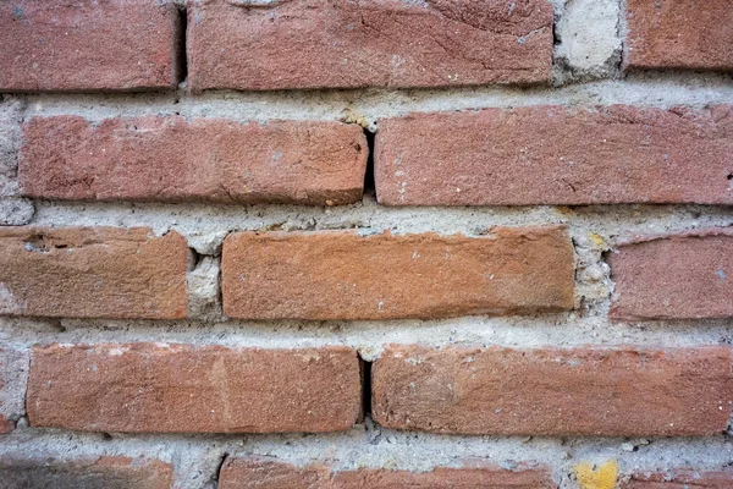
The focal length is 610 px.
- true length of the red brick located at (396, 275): 22 centimetres.
